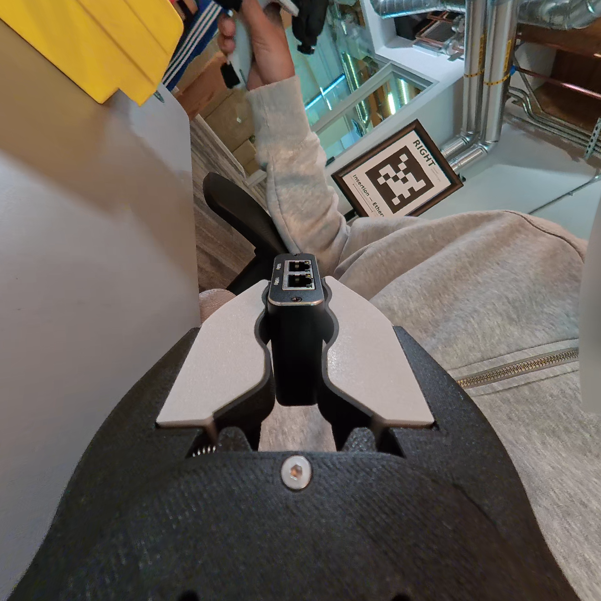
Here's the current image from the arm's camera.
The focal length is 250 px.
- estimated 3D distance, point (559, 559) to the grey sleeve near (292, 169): 0.42 metres
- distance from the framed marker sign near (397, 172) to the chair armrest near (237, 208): 0.63 metres
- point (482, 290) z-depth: 0.24 metres
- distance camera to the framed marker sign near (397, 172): 0.75 metres
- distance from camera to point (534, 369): 0.19 metres
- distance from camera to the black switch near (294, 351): 0.11 metres
